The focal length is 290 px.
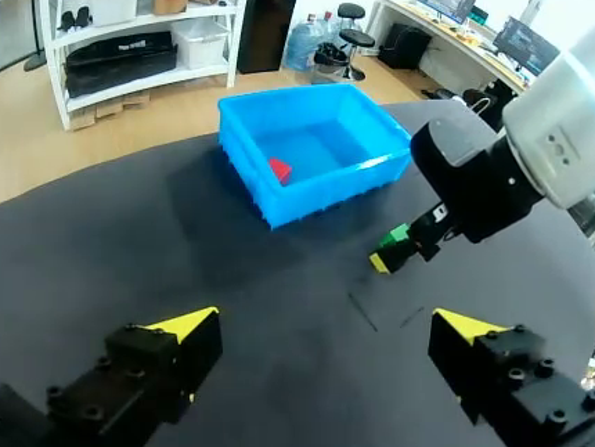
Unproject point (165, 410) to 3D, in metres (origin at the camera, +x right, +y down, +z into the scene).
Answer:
(-0.038, 0.052, 0.063)

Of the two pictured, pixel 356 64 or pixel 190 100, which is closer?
pixel 190 100

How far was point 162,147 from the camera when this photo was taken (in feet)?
1.197

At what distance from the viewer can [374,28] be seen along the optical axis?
7.403ft

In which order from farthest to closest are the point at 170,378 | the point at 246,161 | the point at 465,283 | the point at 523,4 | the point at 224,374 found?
the point at 523,4 → the point at 465,283 → the point at 246,161 → the point at 224,374 → the point at 170,378

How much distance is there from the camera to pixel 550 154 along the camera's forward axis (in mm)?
127

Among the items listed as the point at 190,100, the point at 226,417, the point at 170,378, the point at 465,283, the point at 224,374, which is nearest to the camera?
the point at 170,378

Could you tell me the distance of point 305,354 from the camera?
0.249 m

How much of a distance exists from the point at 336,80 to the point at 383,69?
0.856 m

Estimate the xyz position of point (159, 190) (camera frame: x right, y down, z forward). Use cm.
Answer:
(-16.8, -3.8, 32.4)

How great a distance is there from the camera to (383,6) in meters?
2.068

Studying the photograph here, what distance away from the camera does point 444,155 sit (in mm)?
211

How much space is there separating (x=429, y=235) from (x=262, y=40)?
1.967 m

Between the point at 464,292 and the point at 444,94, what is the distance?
1.818 meters

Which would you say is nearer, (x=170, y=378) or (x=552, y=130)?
(x=170, y=378)

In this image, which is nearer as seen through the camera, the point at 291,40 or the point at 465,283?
the point at 465,283

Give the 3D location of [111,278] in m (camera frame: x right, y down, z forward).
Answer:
(-0.190, 0.058, 0.249)

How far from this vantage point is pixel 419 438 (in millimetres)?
213

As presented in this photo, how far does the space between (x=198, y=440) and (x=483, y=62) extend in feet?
8.244

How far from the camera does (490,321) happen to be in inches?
11.99

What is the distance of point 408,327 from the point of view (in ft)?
0.938

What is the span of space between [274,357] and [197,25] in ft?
6.397

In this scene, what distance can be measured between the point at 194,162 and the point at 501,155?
1.127 feet
